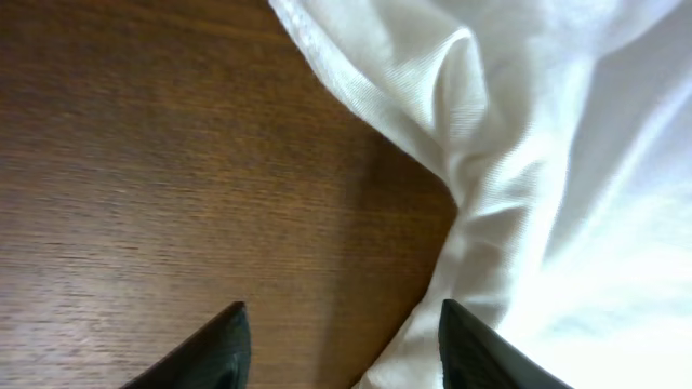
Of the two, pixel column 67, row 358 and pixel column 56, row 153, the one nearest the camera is pixel column 56, row 153.
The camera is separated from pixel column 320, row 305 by 14.1 centimetres.
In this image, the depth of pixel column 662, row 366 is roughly 16.9 centimetres.
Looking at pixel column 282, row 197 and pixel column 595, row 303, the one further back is pixel column 595, row 303.
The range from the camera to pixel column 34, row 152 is 11.3 centimetres.
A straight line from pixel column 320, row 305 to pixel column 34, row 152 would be 11.1 centimetres long.
